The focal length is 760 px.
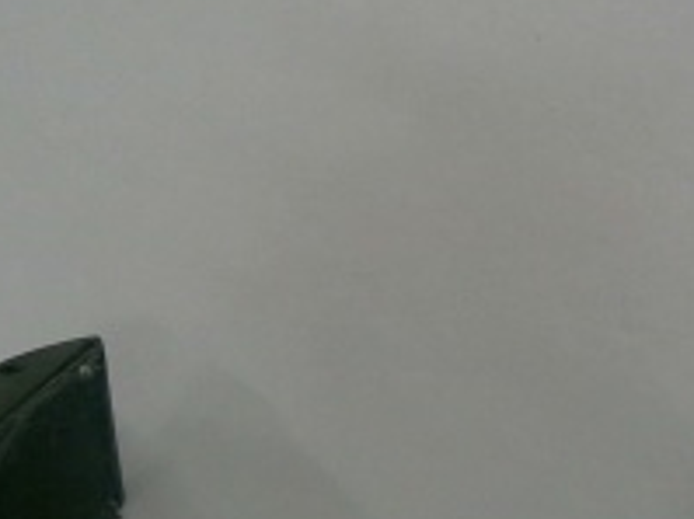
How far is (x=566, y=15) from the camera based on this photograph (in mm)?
139

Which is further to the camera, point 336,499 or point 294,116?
point 294,116

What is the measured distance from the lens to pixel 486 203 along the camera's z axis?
4.76 inches

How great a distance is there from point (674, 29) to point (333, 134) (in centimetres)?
6.5

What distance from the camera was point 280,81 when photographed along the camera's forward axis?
136 millimetres

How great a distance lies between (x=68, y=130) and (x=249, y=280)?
0.04 meters

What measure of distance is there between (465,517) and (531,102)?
0.07 m

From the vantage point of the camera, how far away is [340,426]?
107mm

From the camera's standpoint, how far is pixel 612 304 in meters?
0.11

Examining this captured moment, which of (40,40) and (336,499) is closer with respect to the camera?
(336,499)

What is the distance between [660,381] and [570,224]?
2.8 cm

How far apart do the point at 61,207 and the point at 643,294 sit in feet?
0.30

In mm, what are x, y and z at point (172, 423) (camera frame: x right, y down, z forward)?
(-25, 23, 109)

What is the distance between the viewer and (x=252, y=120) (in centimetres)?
13.3

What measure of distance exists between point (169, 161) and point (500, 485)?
7.5 centimetres

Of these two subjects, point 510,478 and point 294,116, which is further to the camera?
point 294,116

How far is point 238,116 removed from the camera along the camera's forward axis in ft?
0.44

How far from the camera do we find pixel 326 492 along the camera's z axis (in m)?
0.10

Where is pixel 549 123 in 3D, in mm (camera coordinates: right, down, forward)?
(34, -23, 127)

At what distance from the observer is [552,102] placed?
12.9 cm

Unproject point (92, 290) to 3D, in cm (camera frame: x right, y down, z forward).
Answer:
(-3.8, 0.5, 11.9)
